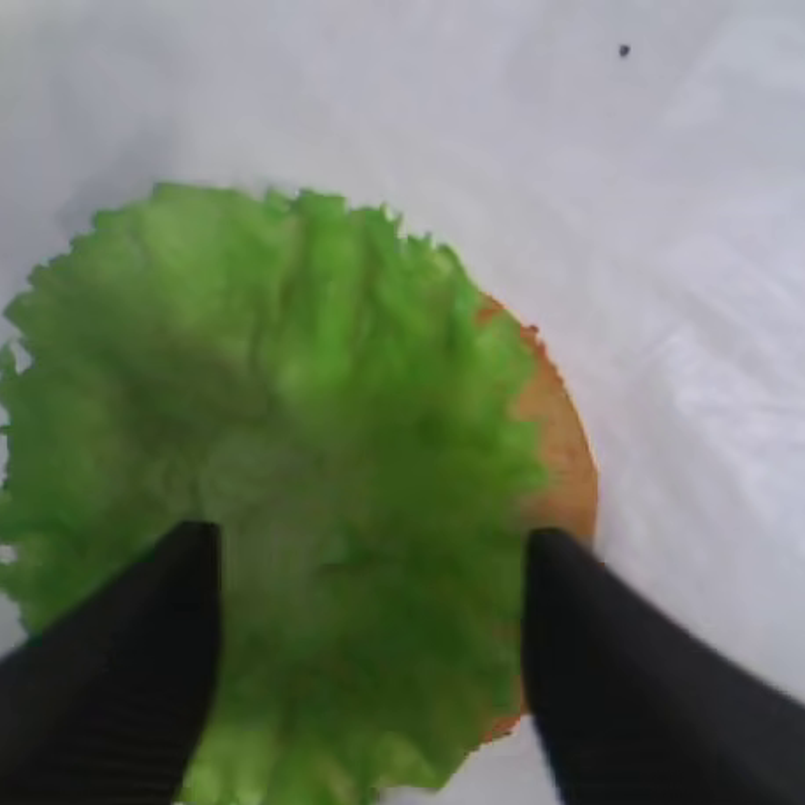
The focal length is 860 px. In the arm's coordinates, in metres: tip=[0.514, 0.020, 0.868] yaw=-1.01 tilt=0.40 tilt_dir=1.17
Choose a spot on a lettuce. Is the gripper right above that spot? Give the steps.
Lettuce: at (264, 526)
Spot straight below the gripper: (418, 530)
Error right in the image ≈ -0.028 m
Error up in the image ≈ 0.000 m
Image right, in the arm's axes = (cos(yaw), sin(yaw)) = (cos(-1.01), sin(-1.01)) = (0.532, -0.847)
Image up, in the arm's axes = (-sin(yaw), cos(yaw)) = (0.847, 0.532)
Move = error right × image right + error up × image up = -0.028 × (0.532, -0.847) + 0.000 × (0.847, 0.532) = (-0.015, 0.024) m
New position = tip + move = (0.514, 0.020) + (-0.015, 0.024) = (0.499, 0.044) m
Length of the move = √((-0.015)² + 0.024²) = 0.028 m
Lined up (within 0.02 m)? 0.028 ≥ 0.02, so no
